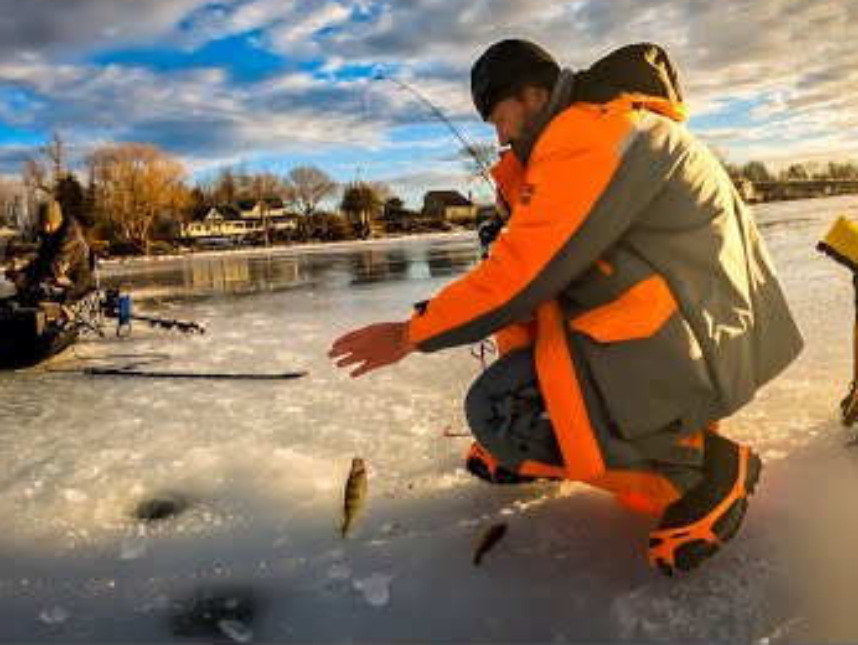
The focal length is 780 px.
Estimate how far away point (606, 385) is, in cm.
154.1
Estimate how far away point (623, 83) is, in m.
1.62
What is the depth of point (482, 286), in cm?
156.0
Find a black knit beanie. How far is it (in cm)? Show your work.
Position in the image: (512, 73)
Edges: (474, 90), (549, 53)
Size in pixels = sqrt((549 - 474)^2 + (90 - 53)^2) = 84 px
Physical size: about 18.3 cm
Distance = focal length * physical size / size in pixels = 780 * 18.3 / 84 = 169.9 cm
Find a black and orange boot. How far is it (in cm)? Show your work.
Position in the image: (707, 507)
Edges: (663, 571), (747, 447)
Size in pixels = sqrt((747 - 663)^2 + (571 - 447)^2) = 150 px
Physical size: about 30.0 cm
Distance = focal length * physical size / size in pixels = 780 * 30.0 / 150 = 156.0 cm
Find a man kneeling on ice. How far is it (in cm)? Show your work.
Position in the image: (606, 298)
Edges: (546, 50), (665, 571)
Size in pixels = sqrt((665 - 546)^2 + (571 - 50)^2) = 534 px
Physical size: about 106.7 cm
Distance = focal length * physical size / size in pixels = 780 * 106.7 / 534 = 155.9 cm
